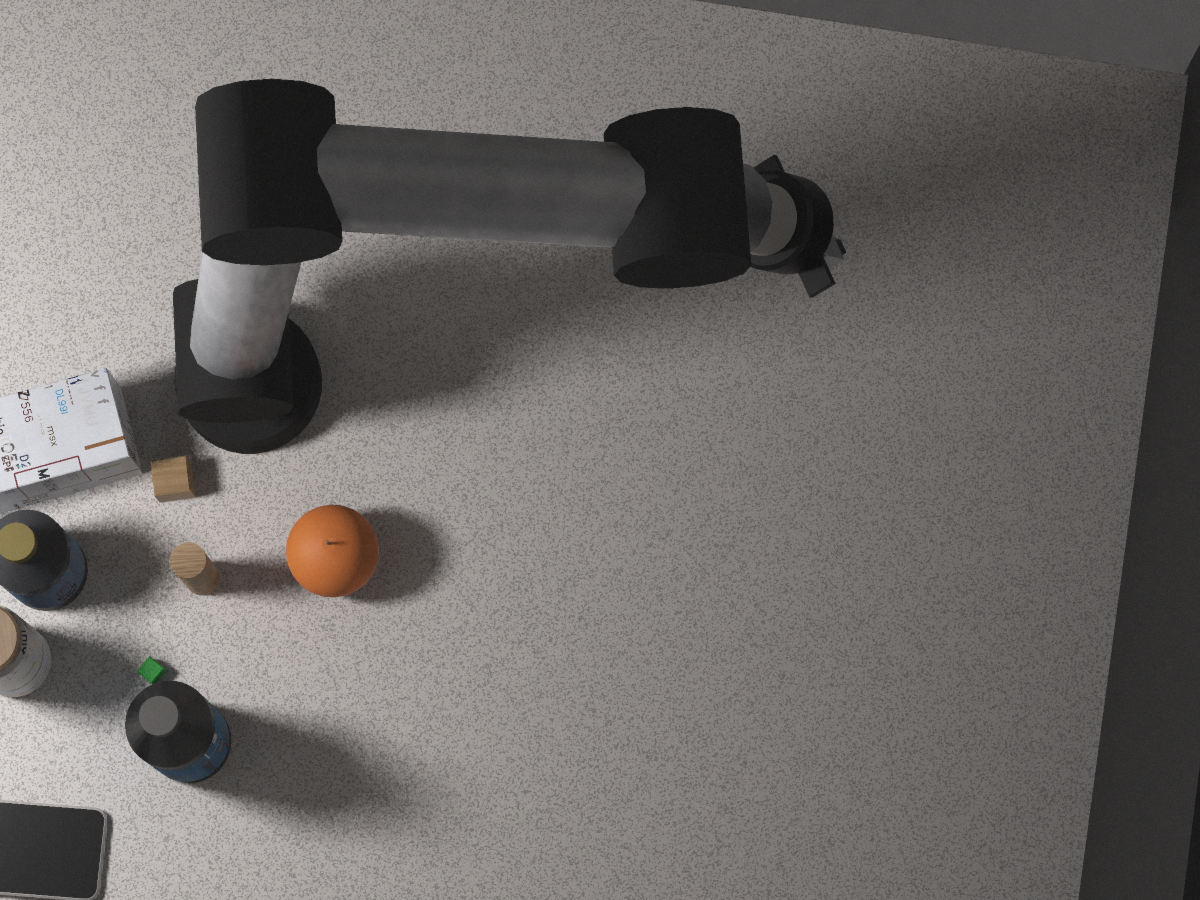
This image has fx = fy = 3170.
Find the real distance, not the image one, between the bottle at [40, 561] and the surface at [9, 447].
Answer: roughly 11 cm
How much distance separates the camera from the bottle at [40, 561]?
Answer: roughly 249 cm
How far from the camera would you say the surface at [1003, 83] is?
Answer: roughly 268 cm
